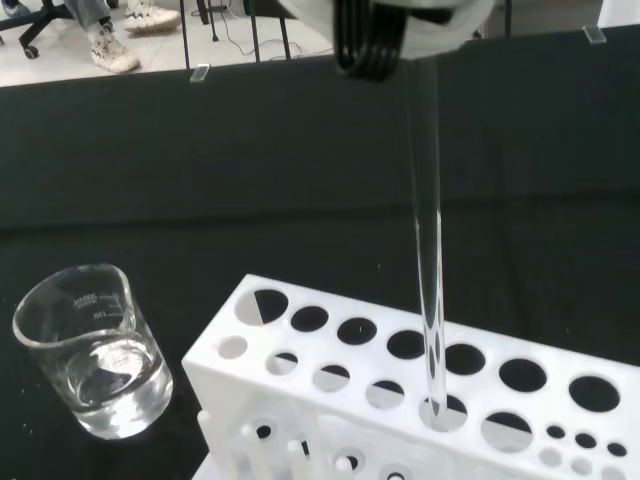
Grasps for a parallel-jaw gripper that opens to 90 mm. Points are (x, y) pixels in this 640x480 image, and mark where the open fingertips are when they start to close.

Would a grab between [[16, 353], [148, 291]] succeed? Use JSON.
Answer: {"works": true}

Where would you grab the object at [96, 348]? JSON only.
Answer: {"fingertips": [[17, 375], [156, 299]]}

